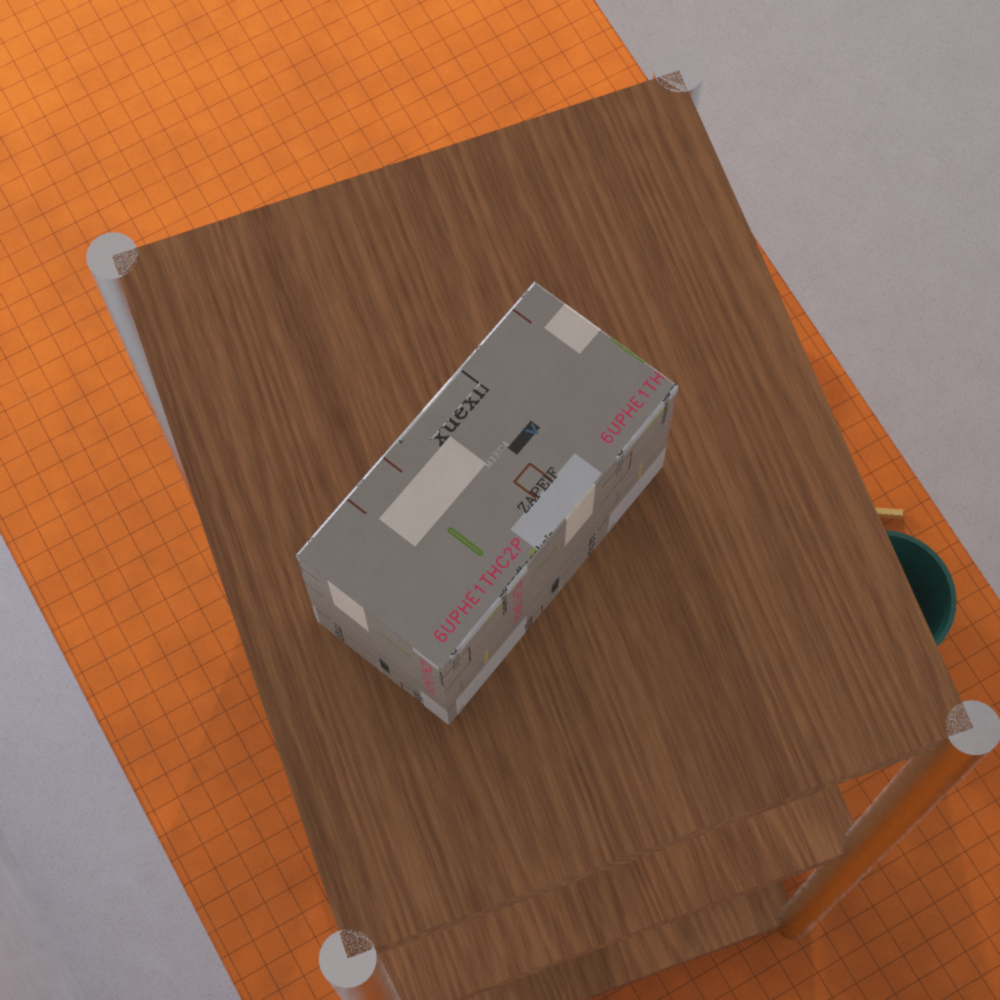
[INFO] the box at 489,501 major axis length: 143mm
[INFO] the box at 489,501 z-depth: 687mm
